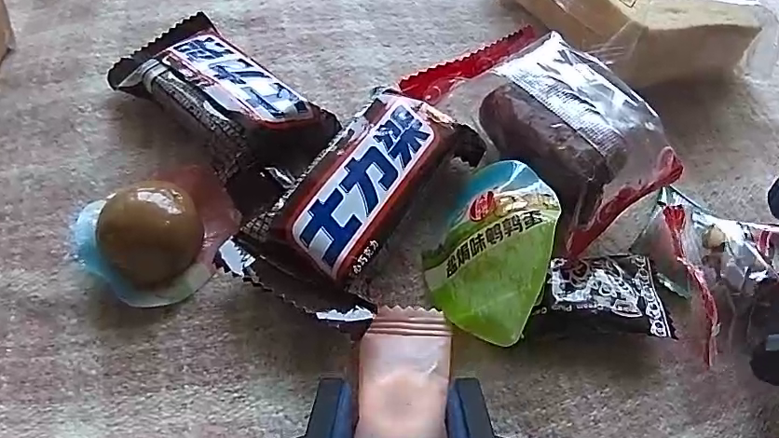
[request] Going by the photo, to move the round brown sweet at pixel <150, 230> to where the green pouch at pixel <490, 253> is, would you go right or left?
[reply] right
[request] In terms of the image's left and right, which way does the pink sachet at pixel <400, 430> go to reach the round brown sweet at pixel <150, 230>?
[reply] left
[request] If the robot picked up the round brown sweet at pixel <150, 230> and carried it over to the pink sachet at pixel <400, 430>, would it move up or down in the image?
[reply] down
[request] with the green pouch at pixel <490, 253> as reference, is the pink sachet at pixel <400, 430> up or down in the image
[reply] down
